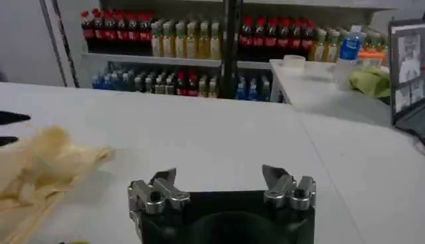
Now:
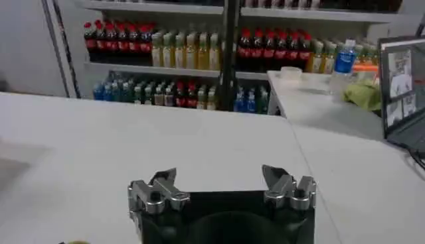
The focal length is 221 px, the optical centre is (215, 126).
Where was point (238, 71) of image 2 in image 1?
[240, 61]
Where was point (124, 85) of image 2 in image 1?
[124, 75]
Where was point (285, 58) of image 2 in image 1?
[287, 46]
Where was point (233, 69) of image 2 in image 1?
[234, 59]
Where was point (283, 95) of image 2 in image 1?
[287, 84]
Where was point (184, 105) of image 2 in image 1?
[185, 94]
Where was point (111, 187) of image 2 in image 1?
[119, 174]
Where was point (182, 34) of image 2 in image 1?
[182, 23]
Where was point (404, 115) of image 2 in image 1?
[411, 101]
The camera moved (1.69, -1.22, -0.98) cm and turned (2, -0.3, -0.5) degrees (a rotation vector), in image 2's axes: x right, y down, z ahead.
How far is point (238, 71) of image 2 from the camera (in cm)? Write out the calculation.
Match in image 1: (240, 61)
Lens distortion: small
Corrected for the turn = (240, 61) rotated by (-2, 0.3, 0.5) degrees = (241, 69)
Parallax in x = 241 - 238 = 3 px, too small to triangulate
Depth by eye: about 131.2 cm
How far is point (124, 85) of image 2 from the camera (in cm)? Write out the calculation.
Match in image 1: (124, 75)
Lens distortion: small
Corrected for the turn = (124, 75) rotated by (-2, 0.3, 0.5) degrees = (126, 82)
Parallax in y = 82 - 85 = -3 px, too small to triangulate
Depth by eye: about 146.2 cm
